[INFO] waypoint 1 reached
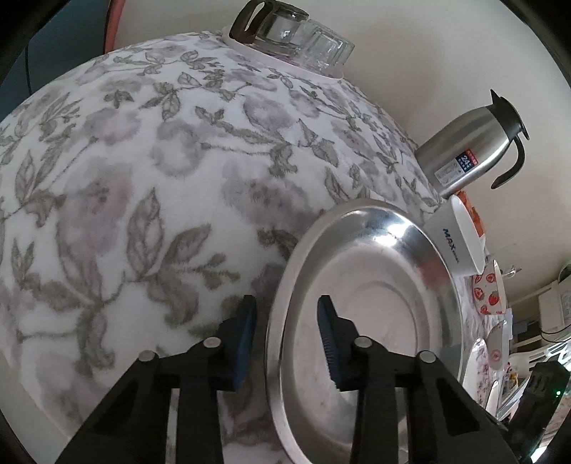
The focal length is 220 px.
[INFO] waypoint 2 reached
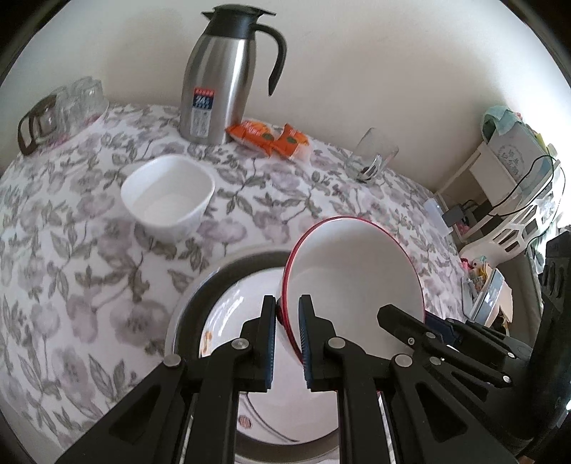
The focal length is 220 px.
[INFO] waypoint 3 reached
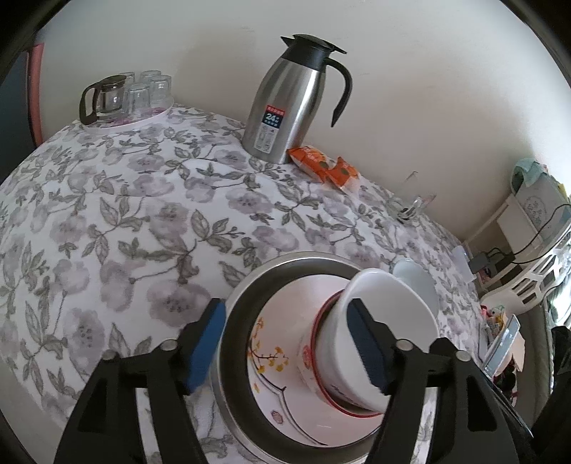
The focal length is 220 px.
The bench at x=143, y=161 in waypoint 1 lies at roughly 124 mm from the camera.
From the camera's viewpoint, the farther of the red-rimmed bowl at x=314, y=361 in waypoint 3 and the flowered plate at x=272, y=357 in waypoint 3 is the flowered plate.
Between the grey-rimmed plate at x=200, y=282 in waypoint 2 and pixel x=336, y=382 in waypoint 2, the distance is 153 mm.
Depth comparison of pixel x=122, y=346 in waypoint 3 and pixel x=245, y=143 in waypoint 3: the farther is pixel x=245, y=143 in waypoint 3.
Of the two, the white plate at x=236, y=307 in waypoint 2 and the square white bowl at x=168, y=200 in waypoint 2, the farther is the square white bowl.
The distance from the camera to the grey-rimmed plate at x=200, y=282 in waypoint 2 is 184 mm.
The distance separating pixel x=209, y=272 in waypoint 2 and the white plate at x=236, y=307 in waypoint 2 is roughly 40 mm.
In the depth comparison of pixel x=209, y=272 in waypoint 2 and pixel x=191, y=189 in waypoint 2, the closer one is pixel x=209, y=272 in waypoint 2.
